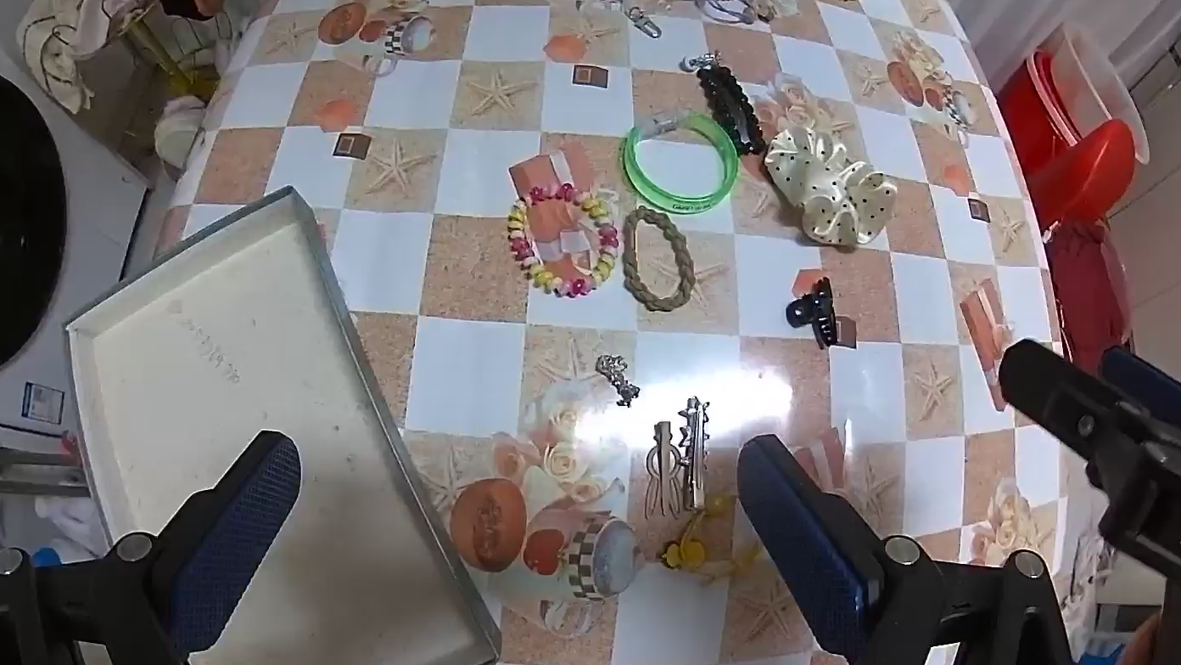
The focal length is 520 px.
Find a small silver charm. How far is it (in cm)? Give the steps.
Position in the image: (611, 366)
Opposite edges: (603, 355), (632, 399)
Size in pixels = √((632 - 603)² + (399 - 355)²) = 53 px
Actual size ≈ 3.0 cm
Distance = focal length × actual size / size in pixels = 520 × 3.0 / 53 = 29.4 cm
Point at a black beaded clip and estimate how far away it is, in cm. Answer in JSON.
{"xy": [814, 308], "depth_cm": 28.5}
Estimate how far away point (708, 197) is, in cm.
31.0
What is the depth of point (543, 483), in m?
0.271
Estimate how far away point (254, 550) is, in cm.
7.9
